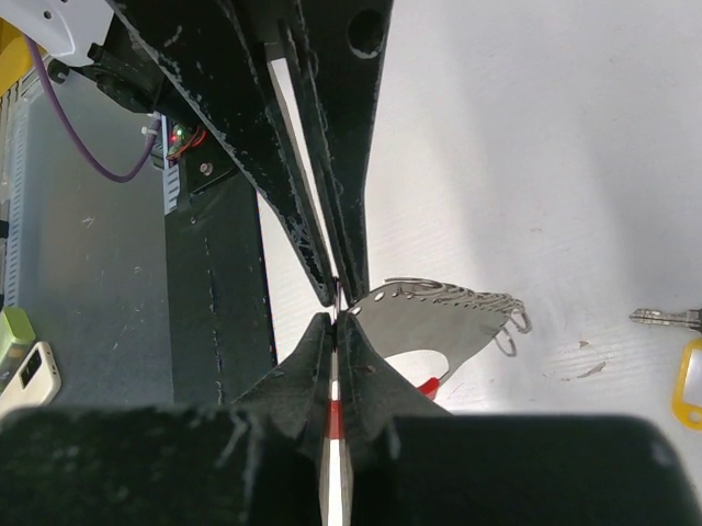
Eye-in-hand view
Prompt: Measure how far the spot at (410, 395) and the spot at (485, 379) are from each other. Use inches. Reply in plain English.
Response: distance from the spot at (410, 395) to the spot at (485, 379) is roughly 9.8 inches

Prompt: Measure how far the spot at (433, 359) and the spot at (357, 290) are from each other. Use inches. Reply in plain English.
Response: distance from the spot at (433, 359) to the spot at (357, 290) is roughly 8.1 inches

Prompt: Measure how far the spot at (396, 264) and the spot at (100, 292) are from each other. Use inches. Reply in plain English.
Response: distance from the spot at (396, 264) to the spot at (100, 292) is roughly 15.7 inches

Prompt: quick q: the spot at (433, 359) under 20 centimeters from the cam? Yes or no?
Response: No.

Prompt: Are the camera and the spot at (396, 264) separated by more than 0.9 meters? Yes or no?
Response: No.

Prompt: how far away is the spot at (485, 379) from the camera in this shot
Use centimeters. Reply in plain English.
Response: The spot at (485, 379) sits 31.3 centimeters from the camera.

